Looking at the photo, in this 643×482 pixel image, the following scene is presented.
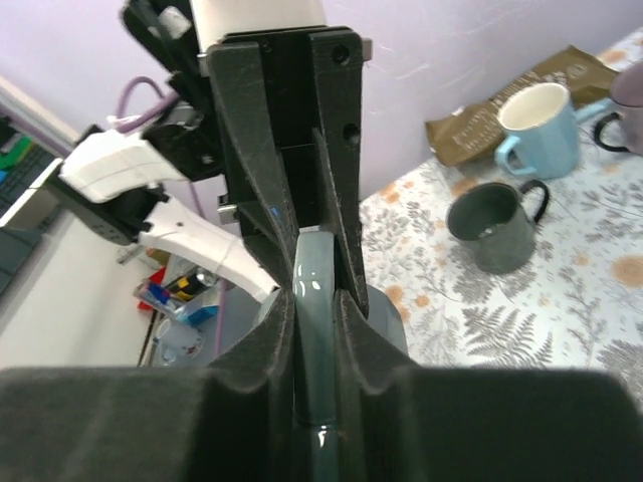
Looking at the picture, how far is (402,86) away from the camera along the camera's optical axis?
0.700m

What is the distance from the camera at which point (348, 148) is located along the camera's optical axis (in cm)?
17.1

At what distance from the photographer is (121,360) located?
7.698 ft

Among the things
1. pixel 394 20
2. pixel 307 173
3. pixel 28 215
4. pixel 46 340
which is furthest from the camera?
pixel 46 340

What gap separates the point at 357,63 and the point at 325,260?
86mm

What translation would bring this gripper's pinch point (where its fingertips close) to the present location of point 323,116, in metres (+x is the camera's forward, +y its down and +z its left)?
(0.019, -0.074, -0.002)

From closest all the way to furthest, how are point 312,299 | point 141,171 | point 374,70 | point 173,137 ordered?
point 312,299 → point 173,137 → point 141,171 → point 374,70

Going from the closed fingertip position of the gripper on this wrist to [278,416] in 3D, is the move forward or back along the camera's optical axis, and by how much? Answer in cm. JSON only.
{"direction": "back", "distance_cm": 8.1}

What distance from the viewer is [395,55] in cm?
66.5

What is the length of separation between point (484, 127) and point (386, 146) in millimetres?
213

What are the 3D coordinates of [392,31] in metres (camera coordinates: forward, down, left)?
(0.640, -0.349, -0.115)

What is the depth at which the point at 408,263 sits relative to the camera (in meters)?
0.632

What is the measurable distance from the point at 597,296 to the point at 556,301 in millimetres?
41

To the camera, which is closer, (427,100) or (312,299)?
(312,299)

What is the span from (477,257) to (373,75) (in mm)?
377

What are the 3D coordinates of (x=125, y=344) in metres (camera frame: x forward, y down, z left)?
(2.411, 0.612, 1.210)

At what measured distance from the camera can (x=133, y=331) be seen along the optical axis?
98.17 inches

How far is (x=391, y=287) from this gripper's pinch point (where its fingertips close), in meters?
0.491

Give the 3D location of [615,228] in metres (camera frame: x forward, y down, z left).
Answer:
(0.460, -0.020, -0.346)

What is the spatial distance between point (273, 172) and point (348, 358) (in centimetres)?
10.3

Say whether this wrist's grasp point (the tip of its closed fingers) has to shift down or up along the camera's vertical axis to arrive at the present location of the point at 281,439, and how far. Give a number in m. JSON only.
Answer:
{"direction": "down", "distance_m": 0.017}

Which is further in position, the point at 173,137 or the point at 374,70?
the point at 374,70

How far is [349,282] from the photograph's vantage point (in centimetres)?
16.2

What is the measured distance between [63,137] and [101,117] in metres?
0.076

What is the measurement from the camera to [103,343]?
7.556ft

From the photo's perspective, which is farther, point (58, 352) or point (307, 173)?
point (58, 352)

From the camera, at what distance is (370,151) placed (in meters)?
0.781
